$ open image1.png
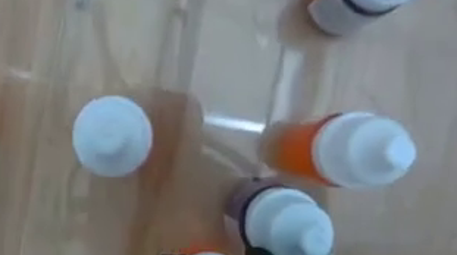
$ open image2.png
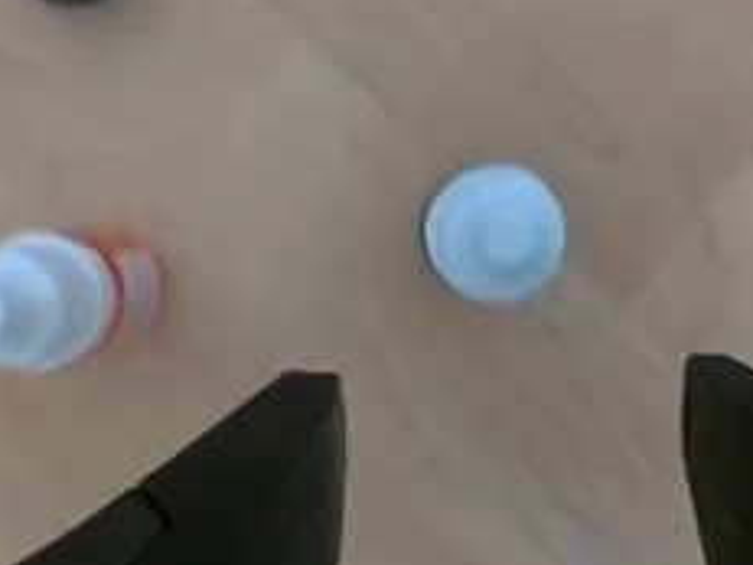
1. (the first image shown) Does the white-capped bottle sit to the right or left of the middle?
left
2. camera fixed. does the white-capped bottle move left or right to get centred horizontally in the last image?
left
